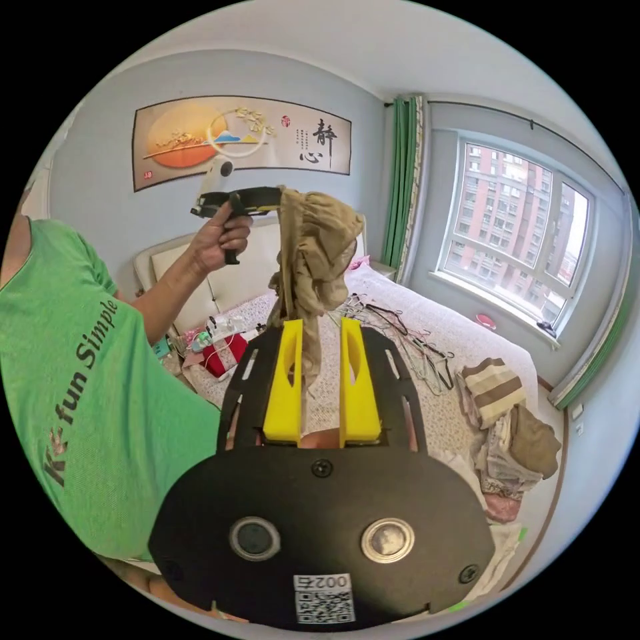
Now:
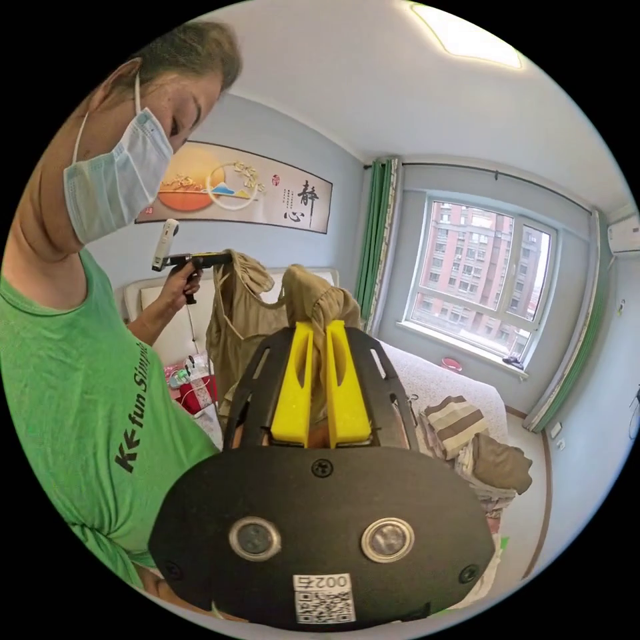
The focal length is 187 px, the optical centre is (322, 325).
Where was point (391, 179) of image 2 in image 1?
[417, 116]
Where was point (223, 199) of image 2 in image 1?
[228, 147]
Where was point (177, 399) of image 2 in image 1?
[201, 363]
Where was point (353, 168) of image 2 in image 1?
[373, 106]
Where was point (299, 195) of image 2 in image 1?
[315, 135]
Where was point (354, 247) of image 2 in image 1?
[380, 189]
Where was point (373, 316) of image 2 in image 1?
[404, 264]
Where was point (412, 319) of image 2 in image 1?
[445, 269]
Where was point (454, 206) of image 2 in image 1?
[487, 150]
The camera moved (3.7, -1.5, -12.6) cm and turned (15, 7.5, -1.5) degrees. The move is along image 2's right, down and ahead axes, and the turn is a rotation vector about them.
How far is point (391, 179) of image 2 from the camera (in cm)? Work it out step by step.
Match in image 1: (417, 116)
Lens distortion: too large to triangulate
Depth by eye ≈ 214.5 cm
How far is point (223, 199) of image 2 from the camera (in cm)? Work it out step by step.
Match in image 1: (228, 147)
Lens distortion: too large to triangulate
Depth by eye ≈ 137.3 cm
